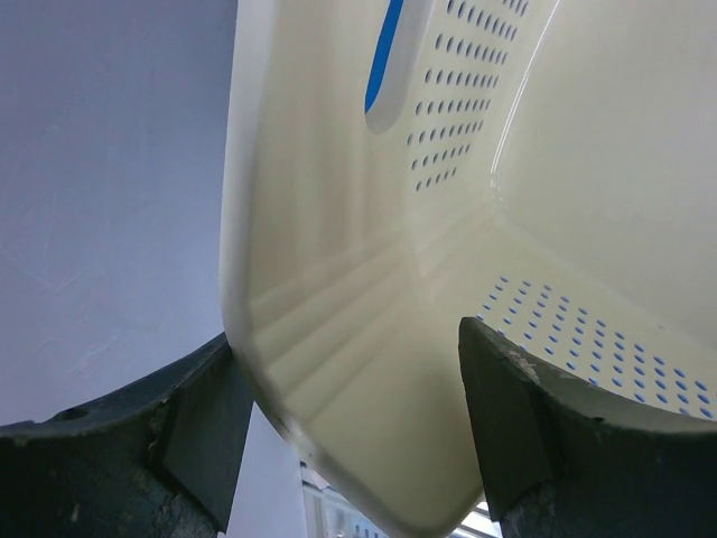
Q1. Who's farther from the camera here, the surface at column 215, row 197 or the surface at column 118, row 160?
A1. The surface at column 215, row 197 is deeper.

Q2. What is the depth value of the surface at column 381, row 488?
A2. Looks like 11 cm.

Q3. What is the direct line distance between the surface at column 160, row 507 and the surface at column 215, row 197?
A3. My estimate is 24 cm.

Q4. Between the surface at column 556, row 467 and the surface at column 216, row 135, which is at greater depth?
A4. The farther one is the surface at column 216, row 135.

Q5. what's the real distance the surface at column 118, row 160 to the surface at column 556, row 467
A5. I get 23 cm.

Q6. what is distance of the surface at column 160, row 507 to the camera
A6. 7 cm from the camera.

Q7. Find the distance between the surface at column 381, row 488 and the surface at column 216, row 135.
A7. Somewhere around 24 cm.

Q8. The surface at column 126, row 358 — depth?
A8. 24 cm from the camera.

